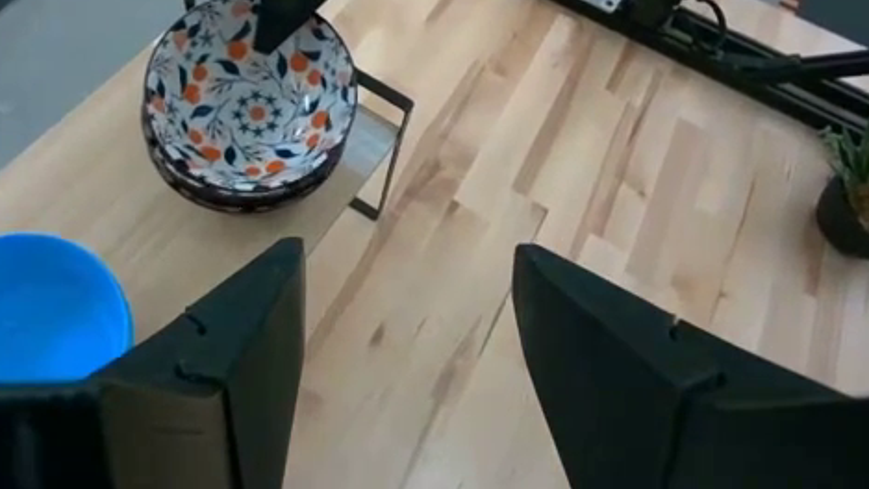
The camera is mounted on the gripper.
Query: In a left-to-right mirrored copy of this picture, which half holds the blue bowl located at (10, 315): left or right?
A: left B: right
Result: B
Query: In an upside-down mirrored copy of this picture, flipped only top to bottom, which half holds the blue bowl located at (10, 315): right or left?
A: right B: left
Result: B
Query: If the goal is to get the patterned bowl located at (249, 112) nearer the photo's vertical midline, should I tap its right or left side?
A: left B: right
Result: A
